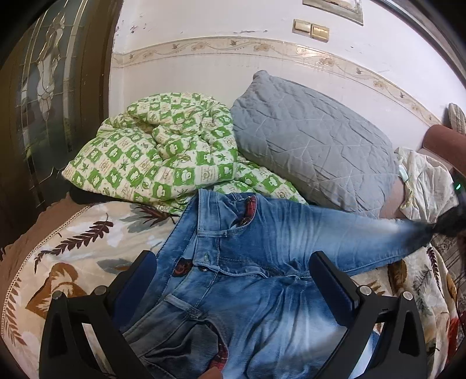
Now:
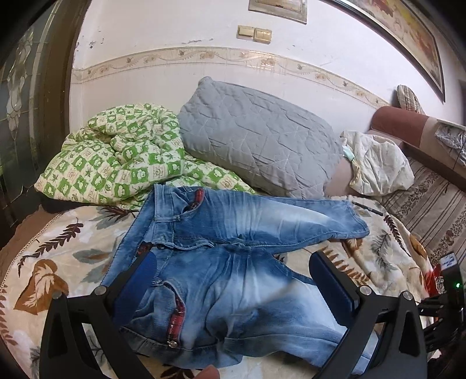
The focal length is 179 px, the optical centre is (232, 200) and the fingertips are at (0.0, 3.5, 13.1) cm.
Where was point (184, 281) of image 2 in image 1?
[230, 319]
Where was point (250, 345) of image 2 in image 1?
out of view
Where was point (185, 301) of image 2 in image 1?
[229, 344]
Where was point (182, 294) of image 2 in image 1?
[226, 336]
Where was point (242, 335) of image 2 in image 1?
out of view
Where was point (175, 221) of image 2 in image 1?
[221, 237]
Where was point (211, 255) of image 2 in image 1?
[262, 287]
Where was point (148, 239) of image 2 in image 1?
[188, 255]
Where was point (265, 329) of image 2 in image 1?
out of view
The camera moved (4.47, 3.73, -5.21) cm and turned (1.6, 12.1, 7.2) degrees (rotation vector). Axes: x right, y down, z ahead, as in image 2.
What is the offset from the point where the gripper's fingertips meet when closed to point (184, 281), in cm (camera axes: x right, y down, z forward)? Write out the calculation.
Match in image 1: (230, 319)
Lens distortion: too large to triangulate
Estimated depth ~ 22.3 cm
Right of the camera ~ -6.6 cm
Down from the camera ~ 11.1 cm
Offset = (right, down, depth) - fingertips = (-6.6, 11.1, 22.3) - (0.0, 3.5, 13.1) = (-6.6, 7.6, 9.2) cm
Between the fingers? no
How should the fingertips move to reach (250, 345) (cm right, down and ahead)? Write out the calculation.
Match in image 1: out of view, so can't triangulate
Estimated depth ~ 13.6 cm
Right of the camera ~ 1.9 cm
Down from the camera ~ 14.6 cm
Offset = (right, down, depth) - fingertips = (1.9, 14.6, 13.6) - (0.0, 3.5, 13.1) = (1.9, 11.1, 0.5) cm
Between the fingers? no
